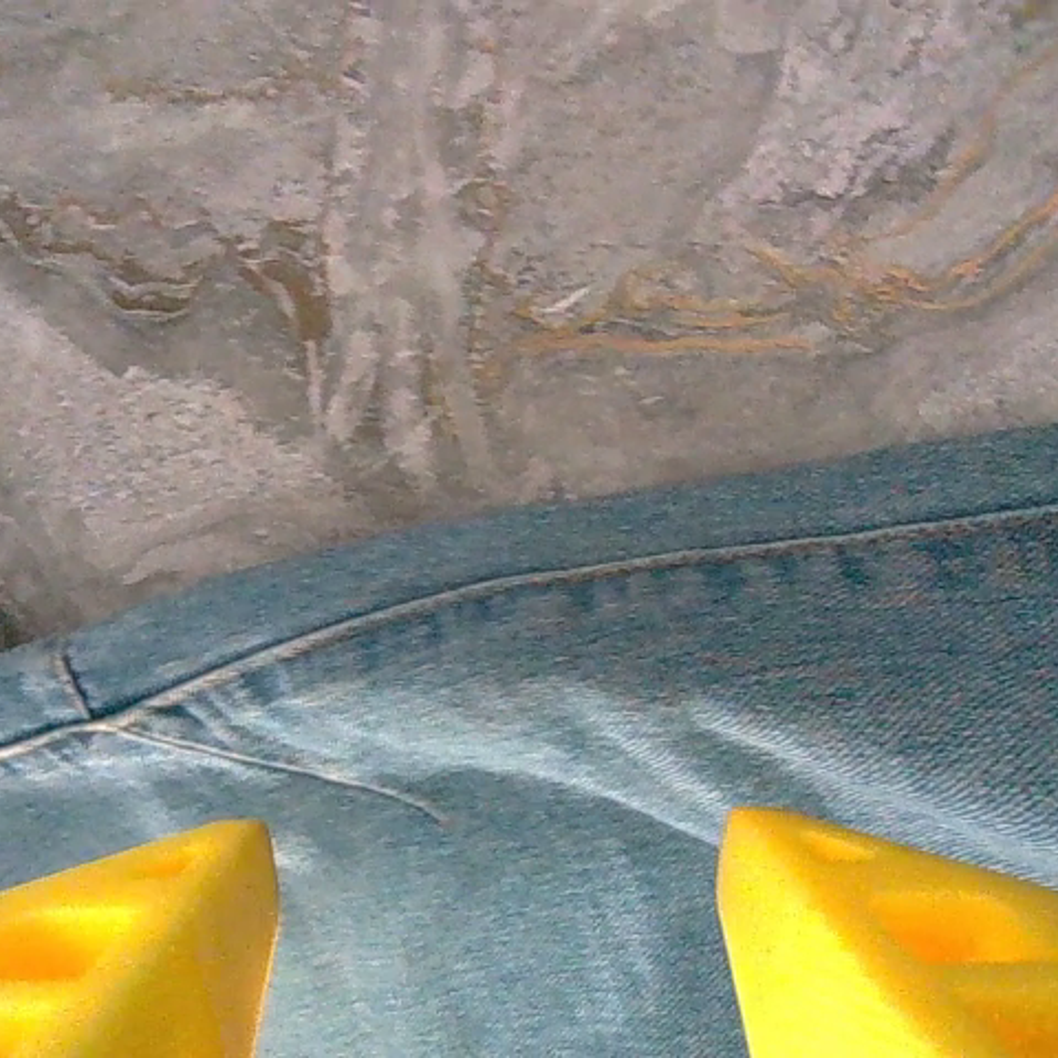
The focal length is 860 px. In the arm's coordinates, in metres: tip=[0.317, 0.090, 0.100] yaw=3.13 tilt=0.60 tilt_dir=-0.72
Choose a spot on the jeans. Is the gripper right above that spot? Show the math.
Jeans: pixel (633, 710)
Spot straight below the gripper: (665, 706)
Gap right in the image ≈ -0.005 m
Gap up in the image ≈ -0.001 m
Image right, in the arm's axes = (cos(yaw), sin(yaw)) = (cos(3.13), sin(3.13)) = (-1.000, 0.012)
Image up, in the arm's axes = (-sin(yaw), cos(yaw)) = (-0.012, -1.000)
Move = gap right * image right + gap up * image up = -0.005 * (-1.000, 0.012) + (-0.001) * (-0.012, -1.000) = (0.005, 0.001) m
Goal = tip + move = (0.317, 0.090) + (0.005, 0.001) = (0.322, 0.091) m
Distance to move = sqrt(0.005^2 + 0.001^2) = 0.005 m
Lined up (within 0.02 m)? 0.005 < 0.02, so yes
